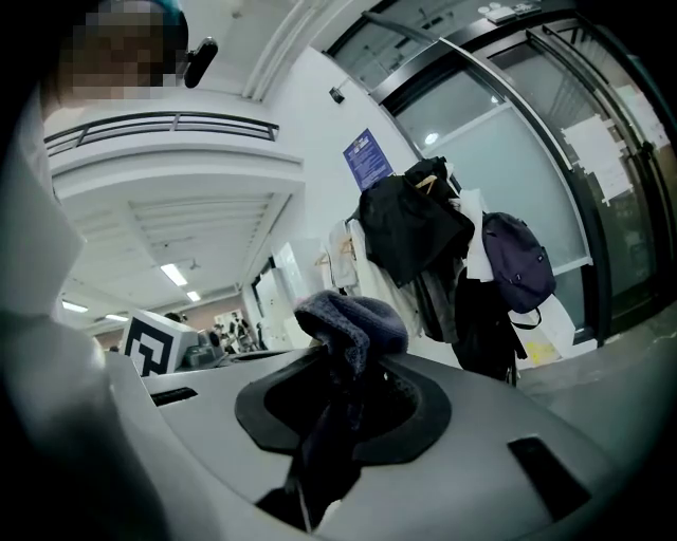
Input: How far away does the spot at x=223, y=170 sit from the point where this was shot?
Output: 107.3 cm
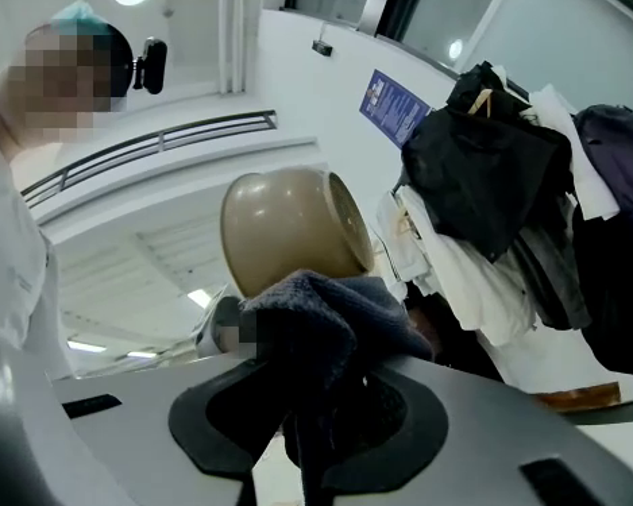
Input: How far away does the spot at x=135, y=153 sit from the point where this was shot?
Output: 159.8 cm
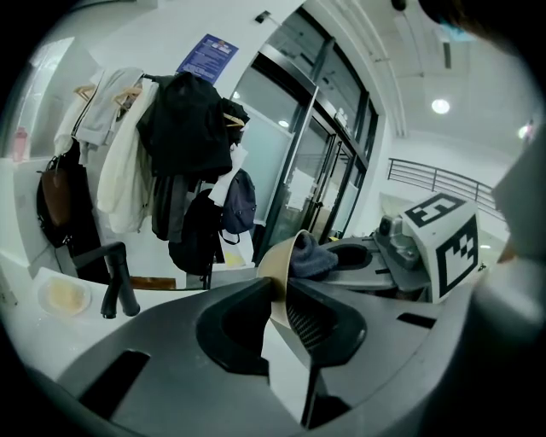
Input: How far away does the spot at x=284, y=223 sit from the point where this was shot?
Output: 190.2 cm
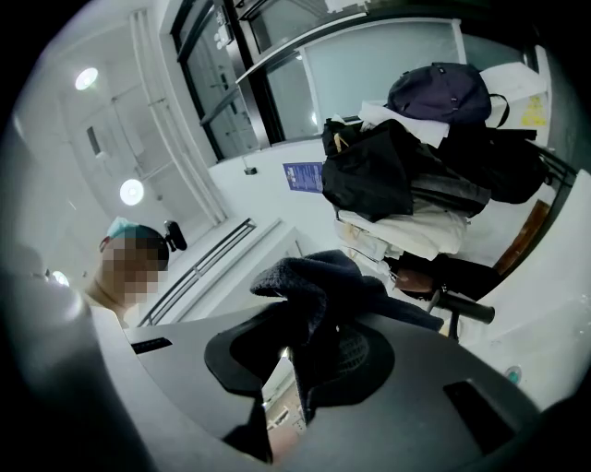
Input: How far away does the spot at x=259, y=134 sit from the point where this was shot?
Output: 148.3 cm
